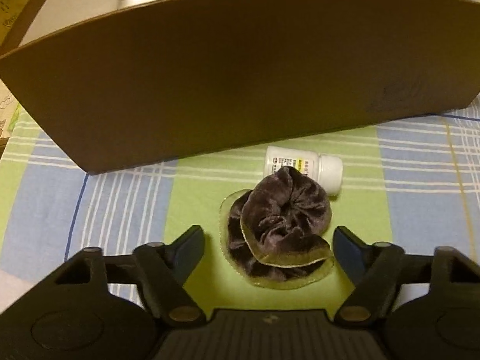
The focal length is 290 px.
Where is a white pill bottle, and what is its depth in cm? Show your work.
Pixel: (324, 168)
Edges: (265, 162), (341, 177)
Span in pixels = sqrt((341 - 265)**2 + (177 - 162)**2) = 77 px
Real span ~ 4.7 cm
Distance = focal length * real span / span in pixels = 290 * 4.7 / 77 = 17.7 cm
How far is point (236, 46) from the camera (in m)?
0.123
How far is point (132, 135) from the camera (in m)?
0.161
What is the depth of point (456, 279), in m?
0.075
